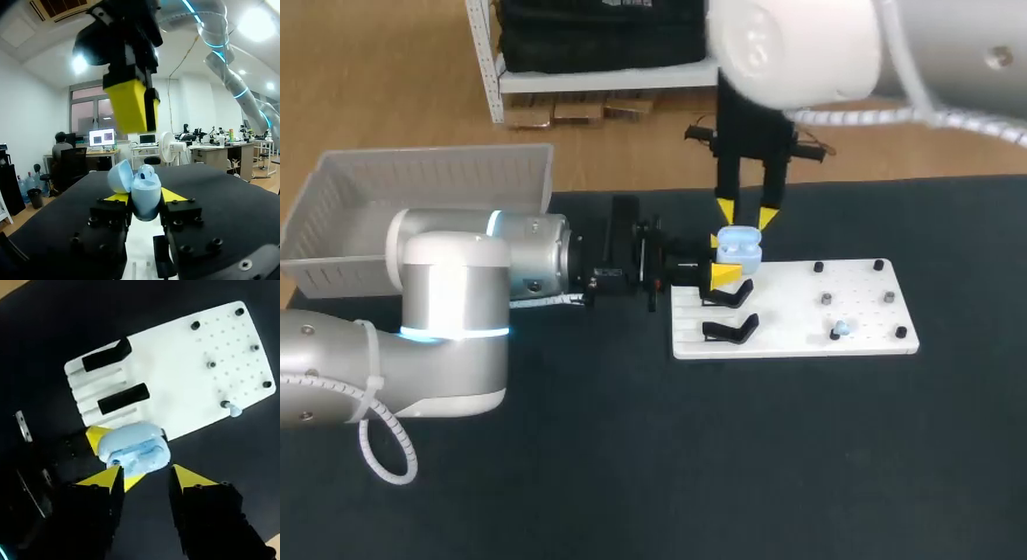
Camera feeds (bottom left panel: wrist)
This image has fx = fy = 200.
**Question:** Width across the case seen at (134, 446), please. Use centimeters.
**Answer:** 5.0 cm

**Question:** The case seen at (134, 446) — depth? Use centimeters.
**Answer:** 14.4 cm

